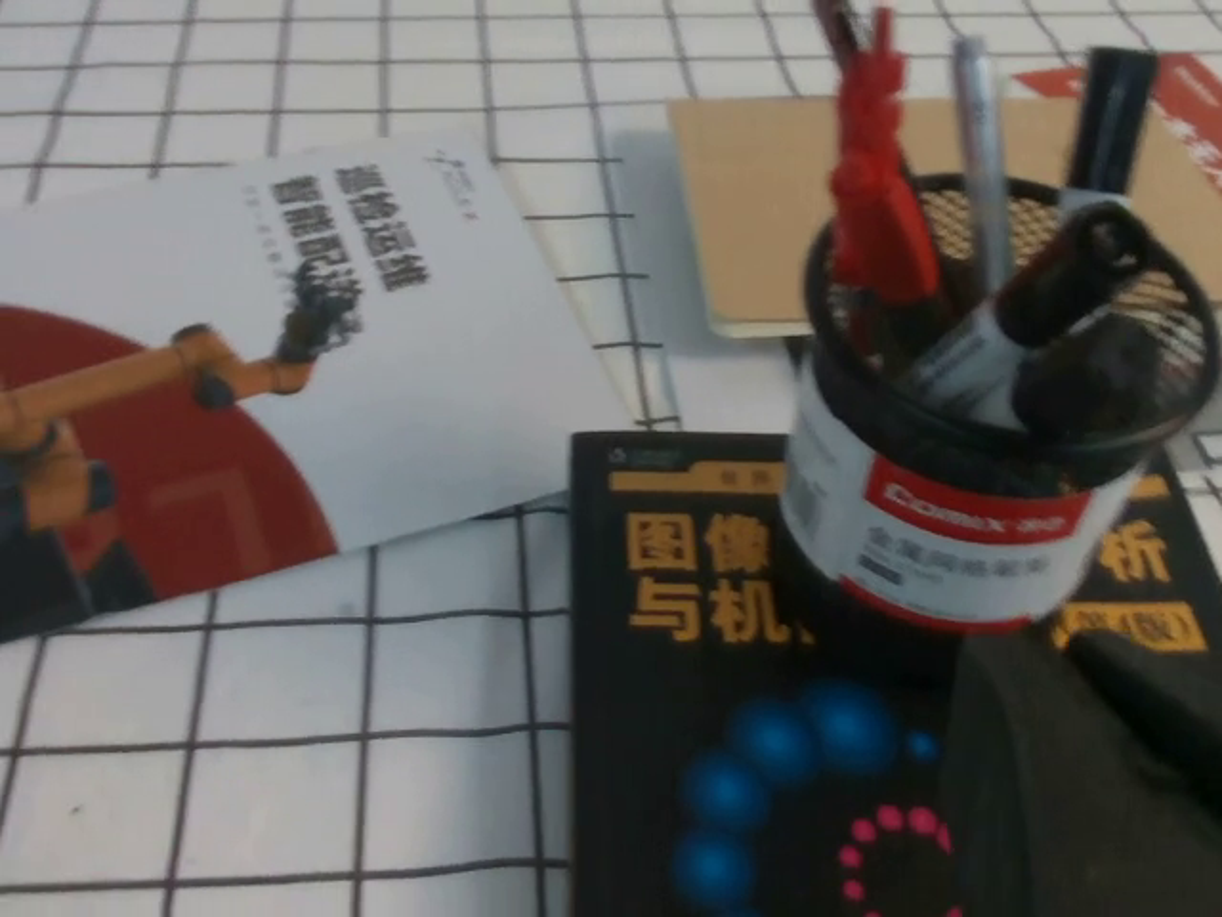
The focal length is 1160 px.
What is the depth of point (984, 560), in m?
0.266
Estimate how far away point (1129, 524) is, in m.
0.344
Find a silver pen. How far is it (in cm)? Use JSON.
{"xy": [978, 113], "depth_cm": 27.2}
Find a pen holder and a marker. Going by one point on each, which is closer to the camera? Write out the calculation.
Pen holder: pixel (936, 526), depth ≈ 26.2 cm
Marker: pixel (1096, 253), depth ≈ 20.3 cm
Compare the depths: 20.3 < 26.2
Closer: marker
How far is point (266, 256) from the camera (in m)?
0.458
